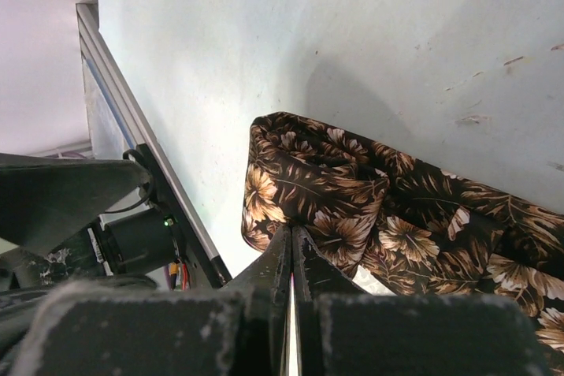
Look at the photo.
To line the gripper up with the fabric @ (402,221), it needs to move 4.3 centimeters right.
